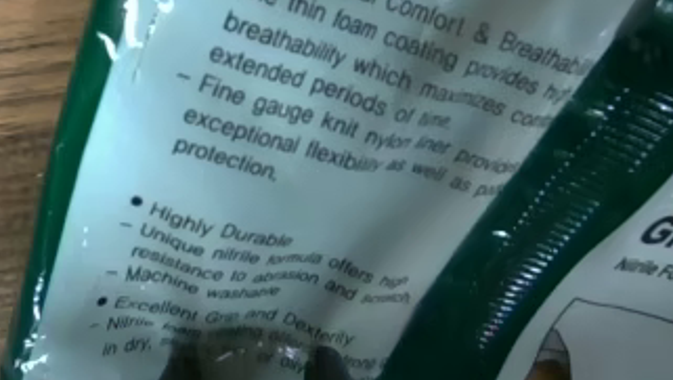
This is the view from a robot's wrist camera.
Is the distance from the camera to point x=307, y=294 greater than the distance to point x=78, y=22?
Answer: yes
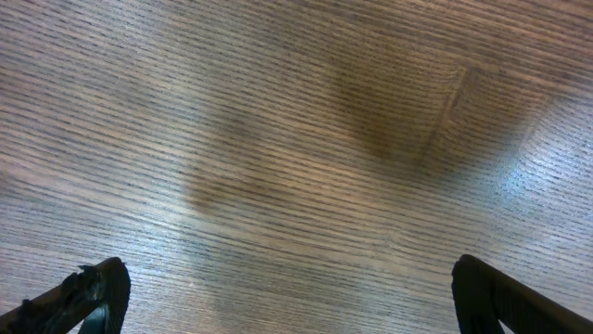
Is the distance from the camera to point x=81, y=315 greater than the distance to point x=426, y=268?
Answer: no
